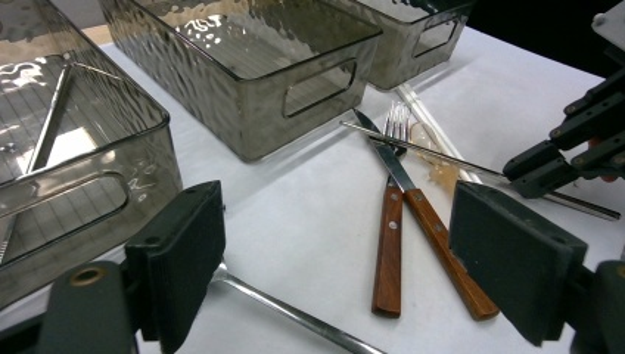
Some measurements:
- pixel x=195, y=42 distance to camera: 15.1 inches
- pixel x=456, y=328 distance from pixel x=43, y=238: 10.1 inches
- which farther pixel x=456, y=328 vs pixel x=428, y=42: pixel x=428, y=42
